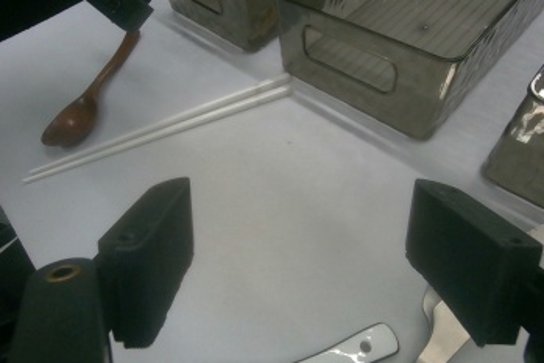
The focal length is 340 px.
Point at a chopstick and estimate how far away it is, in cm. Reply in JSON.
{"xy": [273, 89], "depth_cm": 31.3}
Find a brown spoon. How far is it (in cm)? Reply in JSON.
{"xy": [70, 125], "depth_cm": 30.0}
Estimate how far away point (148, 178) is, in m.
0.277
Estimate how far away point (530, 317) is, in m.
0.066
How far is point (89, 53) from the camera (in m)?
0.386
